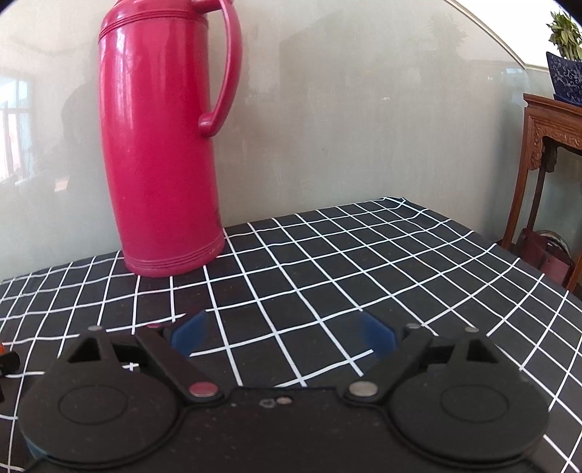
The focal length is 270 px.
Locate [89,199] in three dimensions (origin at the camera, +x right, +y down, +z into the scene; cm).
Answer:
(-28.2, -6.9, 31.3)

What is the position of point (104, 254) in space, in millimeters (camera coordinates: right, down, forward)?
(-255, 10, 322)

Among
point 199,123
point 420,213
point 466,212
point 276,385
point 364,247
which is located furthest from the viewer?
point 466,212

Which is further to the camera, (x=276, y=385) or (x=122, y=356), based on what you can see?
(x=276, y=385)

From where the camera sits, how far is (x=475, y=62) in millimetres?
482

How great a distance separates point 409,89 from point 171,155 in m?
0.48

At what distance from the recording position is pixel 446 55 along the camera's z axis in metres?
0.44

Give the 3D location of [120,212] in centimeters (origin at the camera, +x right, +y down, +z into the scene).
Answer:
(-18.6, -3.9, 26.3)

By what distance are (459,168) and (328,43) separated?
479 millimetres

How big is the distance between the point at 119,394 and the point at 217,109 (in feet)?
0.84

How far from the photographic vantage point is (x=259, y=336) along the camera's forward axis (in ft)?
0.67

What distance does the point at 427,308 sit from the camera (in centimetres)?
22.1

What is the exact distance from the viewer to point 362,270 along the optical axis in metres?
0.28

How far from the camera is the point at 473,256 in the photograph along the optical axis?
29.5 centimetres

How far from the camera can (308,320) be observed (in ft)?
0.72

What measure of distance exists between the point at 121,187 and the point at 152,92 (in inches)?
4.15

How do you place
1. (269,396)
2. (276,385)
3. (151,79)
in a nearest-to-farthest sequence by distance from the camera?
(269,396) < (276,385) < (151,79)

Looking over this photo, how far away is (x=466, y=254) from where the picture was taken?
11.90 inches

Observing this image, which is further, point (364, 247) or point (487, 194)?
point (487, 194)

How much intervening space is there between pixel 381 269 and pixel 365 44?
0.41 metres

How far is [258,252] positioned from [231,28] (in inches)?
9.95

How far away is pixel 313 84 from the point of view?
37.7cm

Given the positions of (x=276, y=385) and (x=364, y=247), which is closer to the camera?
(x=276, y=385)
